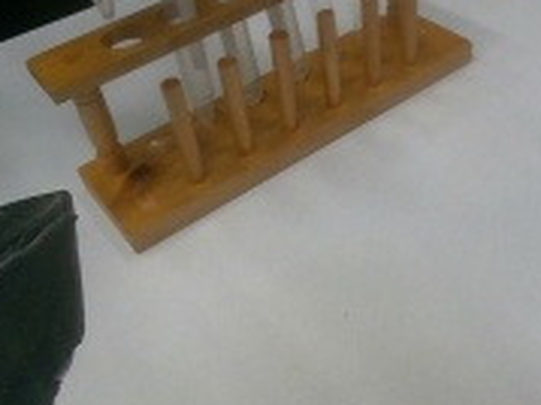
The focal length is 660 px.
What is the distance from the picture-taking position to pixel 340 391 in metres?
0.261

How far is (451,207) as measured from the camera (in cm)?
32.2

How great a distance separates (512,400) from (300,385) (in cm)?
8.2

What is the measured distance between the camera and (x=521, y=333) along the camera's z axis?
0.867ft

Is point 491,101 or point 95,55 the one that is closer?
point 95,55

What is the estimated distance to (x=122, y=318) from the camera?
305mm

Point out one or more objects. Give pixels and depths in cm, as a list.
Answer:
- rack (264, 104): 38.2 cm

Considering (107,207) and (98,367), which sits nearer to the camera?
(98,367)

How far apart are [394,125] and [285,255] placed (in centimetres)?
11.1

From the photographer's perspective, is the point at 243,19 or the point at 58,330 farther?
the point at 243,19

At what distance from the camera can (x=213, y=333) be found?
291 millimetres

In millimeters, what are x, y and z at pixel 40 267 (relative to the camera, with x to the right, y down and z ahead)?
(-27, 8, 81)

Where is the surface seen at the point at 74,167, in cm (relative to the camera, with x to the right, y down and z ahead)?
(-11.3, -2.0, 39.2)

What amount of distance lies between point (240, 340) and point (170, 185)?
0.097 meters

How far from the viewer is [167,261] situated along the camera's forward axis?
0.326 meters

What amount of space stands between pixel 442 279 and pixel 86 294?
167 mm

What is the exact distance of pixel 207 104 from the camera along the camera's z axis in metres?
0.373

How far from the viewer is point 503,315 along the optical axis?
10.71 inches
